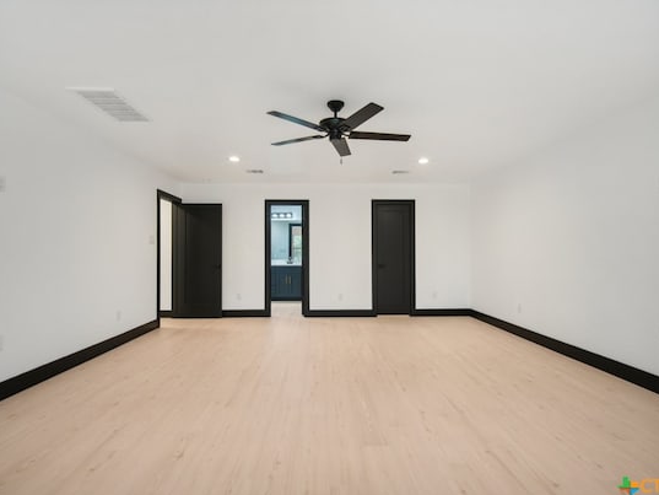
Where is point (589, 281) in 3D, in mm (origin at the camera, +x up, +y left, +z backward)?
(-383, -2881, -3746)

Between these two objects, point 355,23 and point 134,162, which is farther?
point 134,162

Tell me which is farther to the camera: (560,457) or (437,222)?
(437,222)

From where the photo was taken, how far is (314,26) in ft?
6.91

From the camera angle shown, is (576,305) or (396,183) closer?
(576,305)

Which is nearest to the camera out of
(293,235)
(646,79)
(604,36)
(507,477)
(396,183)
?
(507,477)

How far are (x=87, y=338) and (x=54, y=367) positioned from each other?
551mm

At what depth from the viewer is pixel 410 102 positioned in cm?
316

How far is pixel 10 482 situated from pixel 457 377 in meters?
3.36

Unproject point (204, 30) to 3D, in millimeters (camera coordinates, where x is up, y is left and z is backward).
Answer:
(1368, 790, -2151)

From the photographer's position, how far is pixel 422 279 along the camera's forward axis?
267 inches

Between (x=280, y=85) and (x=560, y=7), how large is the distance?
1.93 m

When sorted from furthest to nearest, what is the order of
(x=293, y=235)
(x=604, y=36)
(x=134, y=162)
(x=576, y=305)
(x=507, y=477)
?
(x=293, y=235), (x=134, y=162), (x=576, y=305), (x=604, y=36), (x=507, y=477)

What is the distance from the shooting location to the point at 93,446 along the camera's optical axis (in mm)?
2138

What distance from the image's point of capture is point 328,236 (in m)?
6.77

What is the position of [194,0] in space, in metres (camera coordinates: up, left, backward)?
(1.39, 0.76, -1.92)

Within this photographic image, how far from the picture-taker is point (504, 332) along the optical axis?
5.38m

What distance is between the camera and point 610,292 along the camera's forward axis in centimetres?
348

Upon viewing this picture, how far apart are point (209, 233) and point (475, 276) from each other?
5218 millimetres

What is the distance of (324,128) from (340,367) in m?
2.47

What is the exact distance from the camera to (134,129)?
151 inches

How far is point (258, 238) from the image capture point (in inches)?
263

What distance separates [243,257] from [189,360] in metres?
2.98
